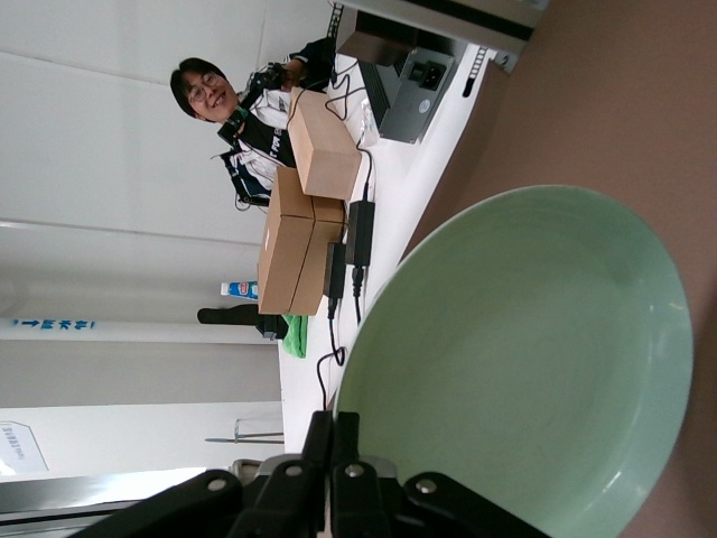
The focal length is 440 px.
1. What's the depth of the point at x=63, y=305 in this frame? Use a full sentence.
The distance between the lens and the point at x=63, y=305 is 250.0 cm.
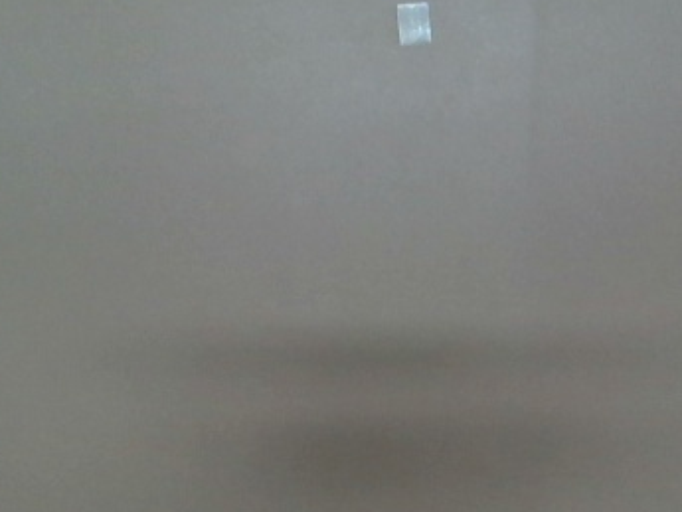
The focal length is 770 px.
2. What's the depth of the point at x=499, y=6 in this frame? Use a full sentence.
The distance between the lens and the point at x=499, y=6 is 57.3 cm.
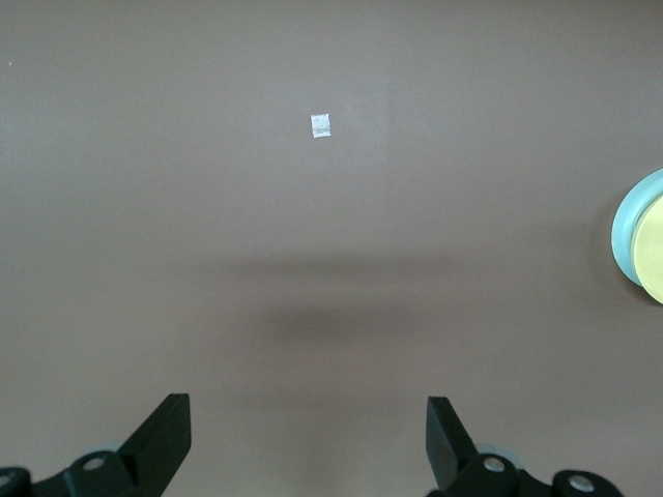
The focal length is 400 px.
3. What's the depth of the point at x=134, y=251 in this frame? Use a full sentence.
The distance between the lens and the point at x=134, y=251 is 57.7 cm.
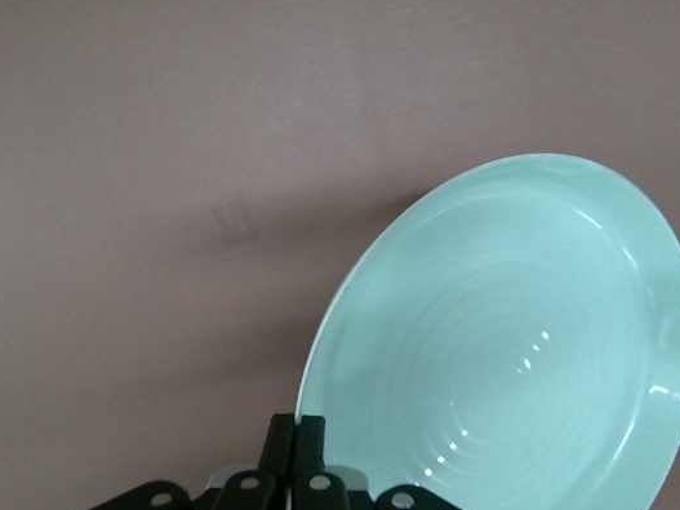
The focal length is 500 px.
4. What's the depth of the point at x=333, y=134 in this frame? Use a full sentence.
The distance between the lens and the point at x=333, y=134 is 28.4 cm.
